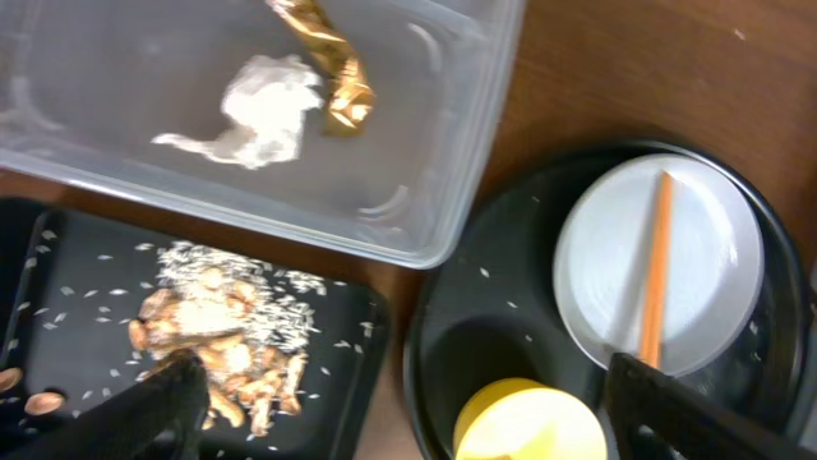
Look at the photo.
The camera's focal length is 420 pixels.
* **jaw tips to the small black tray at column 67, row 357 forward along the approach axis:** 159mm
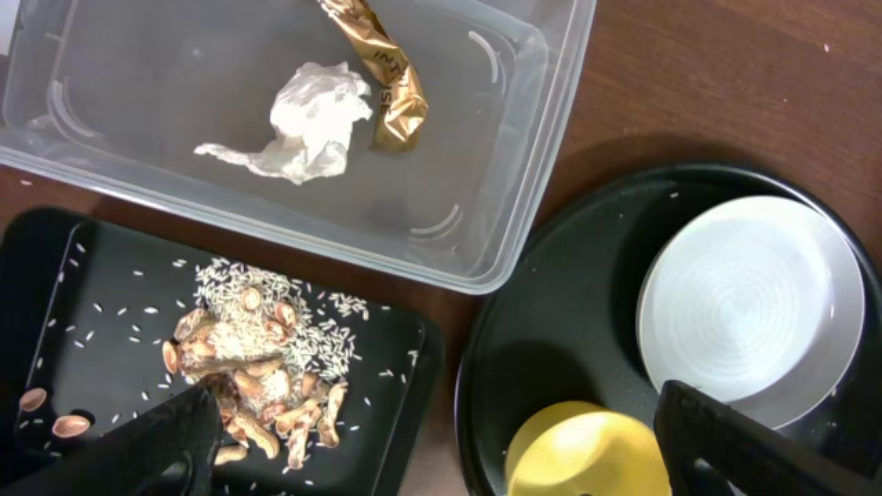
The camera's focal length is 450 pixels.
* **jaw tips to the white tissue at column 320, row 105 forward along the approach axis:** 201mm
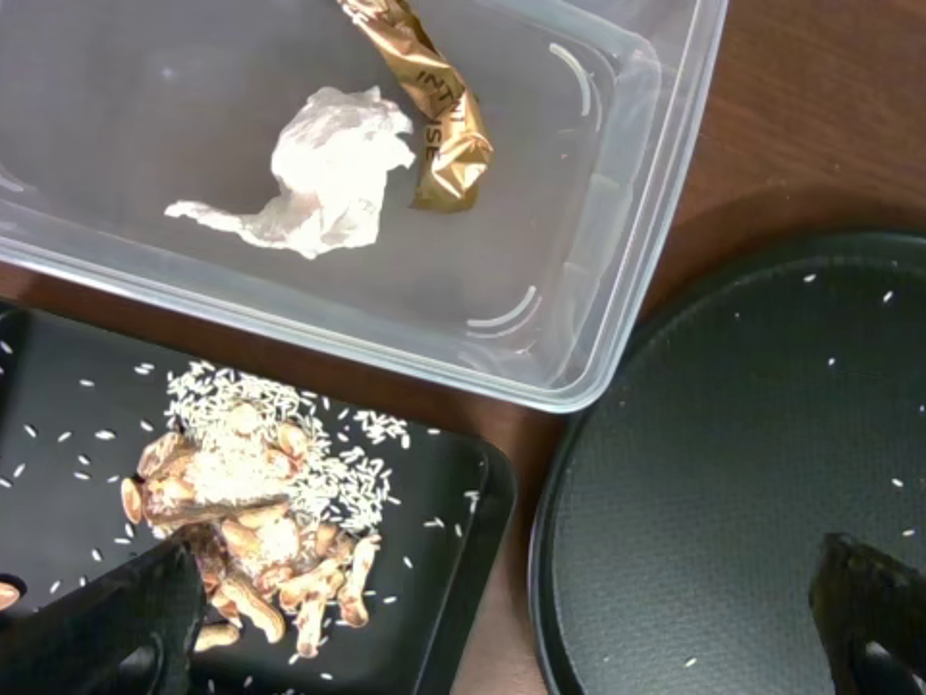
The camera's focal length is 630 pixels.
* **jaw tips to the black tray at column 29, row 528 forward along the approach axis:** 165mm
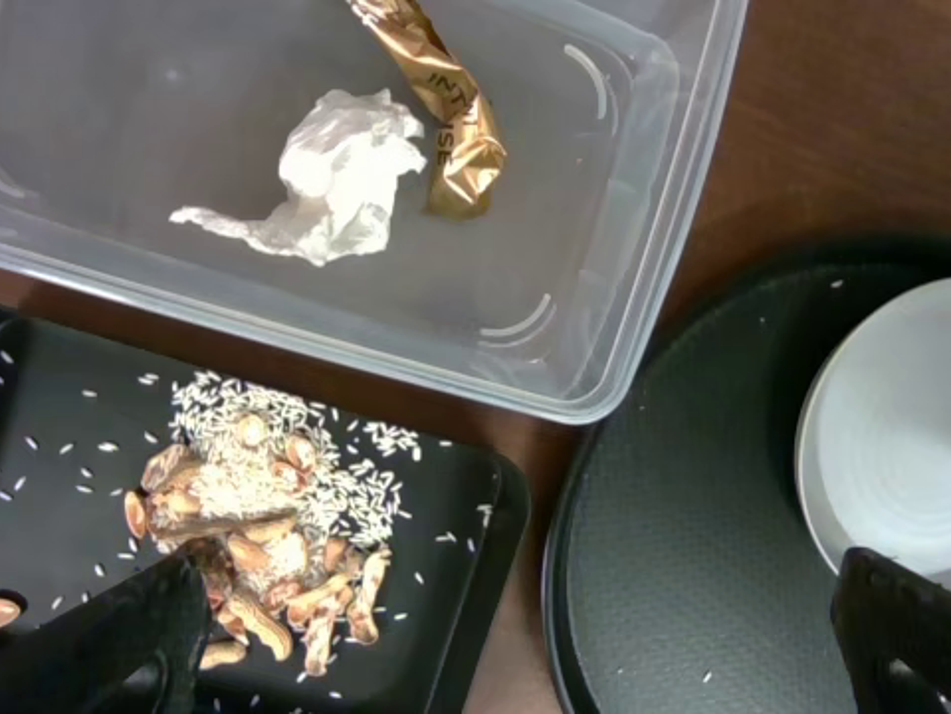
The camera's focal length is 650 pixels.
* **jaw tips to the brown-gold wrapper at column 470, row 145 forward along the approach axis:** 227mm
